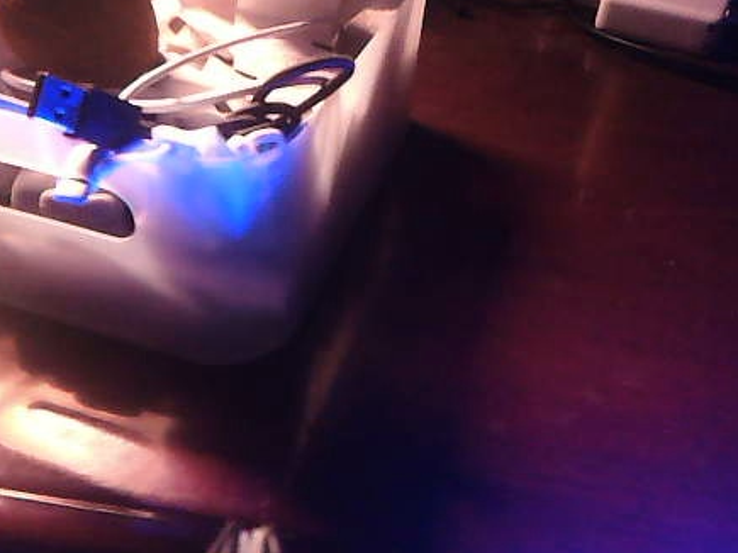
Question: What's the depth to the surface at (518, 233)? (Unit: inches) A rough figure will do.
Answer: The camera is 14 in from the surface at (518, 233).

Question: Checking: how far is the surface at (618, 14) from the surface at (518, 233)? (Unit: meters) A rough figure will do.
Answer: It comes to 0.26 m.

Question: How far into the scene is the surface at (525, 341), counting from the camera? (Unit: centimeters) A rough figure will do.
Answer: Maybe 30 cm.

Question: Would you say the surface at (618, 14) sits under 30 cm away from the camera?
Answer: No

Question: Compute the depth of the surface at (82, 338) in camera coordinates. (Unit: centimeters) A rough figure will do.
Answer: About 27 cm.

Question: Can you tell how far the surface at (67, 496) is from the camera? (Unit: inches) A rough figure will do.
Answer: Looks like 9 in.

